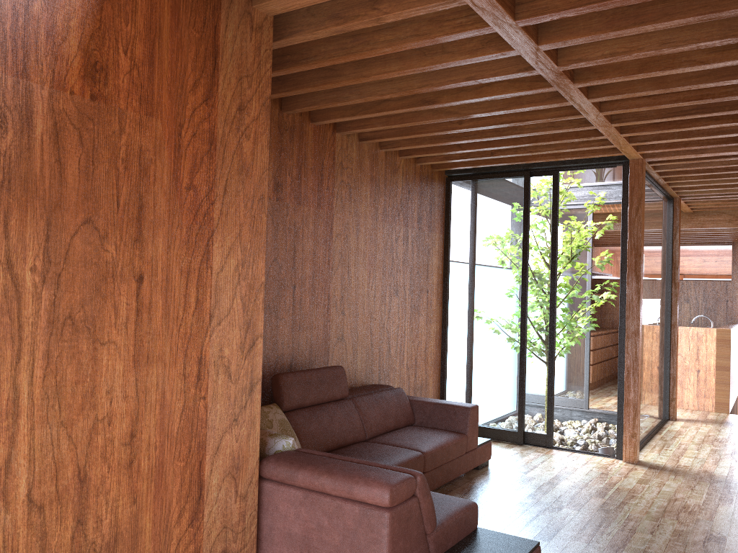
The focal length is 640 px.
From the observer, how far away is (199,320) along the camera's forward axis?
2.21 metres

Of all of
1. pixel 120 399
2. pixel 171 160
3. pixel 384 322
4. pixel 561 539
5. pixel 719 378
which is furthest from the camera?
pixel 719 378

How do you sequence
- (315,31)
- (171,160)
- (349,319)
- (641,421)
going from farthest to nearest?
(641,421) → (349,319) → (315,31) → (171,160)

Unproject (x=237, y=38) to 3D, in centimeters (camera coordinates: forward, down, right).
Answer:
(234, -89, -52)

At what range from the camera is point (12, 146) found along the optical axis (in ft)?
5.46

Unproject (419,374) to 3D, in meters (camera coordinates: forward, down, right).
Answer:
(5.35, 0.79, 0.34)

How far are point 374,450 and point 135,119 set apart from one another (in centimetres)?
237

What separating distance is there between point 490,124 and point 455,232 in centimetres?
174

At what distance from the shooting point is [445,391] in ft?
18.6

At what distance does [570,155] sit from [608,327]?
5.95m

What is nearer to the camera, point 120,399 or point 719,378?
point 120,399

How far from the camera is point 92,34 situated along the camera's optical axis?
1.85 m

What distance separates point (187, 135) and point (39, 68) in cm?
52

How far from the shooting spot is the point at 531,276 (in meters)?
5.33

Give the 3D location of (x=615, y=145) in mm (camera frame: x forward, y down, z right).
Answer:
(4411, -933, 1627)

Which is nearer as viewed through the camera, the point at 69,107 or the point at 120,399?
the point at 69,107

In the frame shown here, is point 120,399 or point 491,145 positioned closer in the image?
point 120,399

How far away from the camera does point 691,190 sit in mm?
6129

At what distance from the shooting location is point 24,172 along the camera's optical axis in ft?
5.55

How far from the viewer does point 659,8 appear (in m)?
2.46

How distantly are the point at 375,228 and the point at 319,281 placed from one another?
0.78 metres

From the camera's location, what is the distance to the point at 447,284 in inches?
223

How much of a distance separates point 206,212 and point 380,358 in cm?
278
